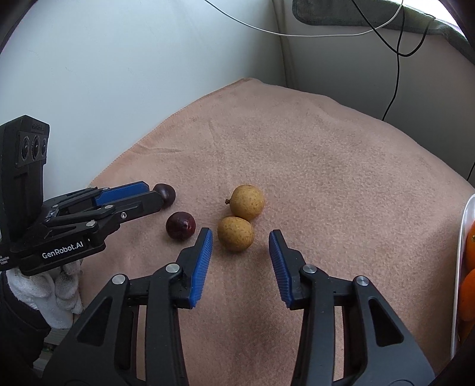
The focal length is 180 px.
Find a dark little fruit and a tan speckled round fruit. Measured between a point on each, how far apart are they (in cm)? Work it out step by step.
Dark little fruit: pixel (180, 225), depth ≈ 13.4 cm
Tan speckled round fruit: pixel (234, 231), depth ≈ 11.9 cm
Offset in the image plane ≈ 4.2 cm
Depth offset = 13.4 - 11.9 = 1.5 cm
Distance = √(offset in the image plane² + depth offset²) = √(4.2² + 1.5²) = 4.5 cm
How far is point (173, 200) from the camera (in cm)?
16.6
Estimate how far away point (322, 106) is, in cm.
21.3
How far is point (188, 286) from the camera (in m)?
0.07
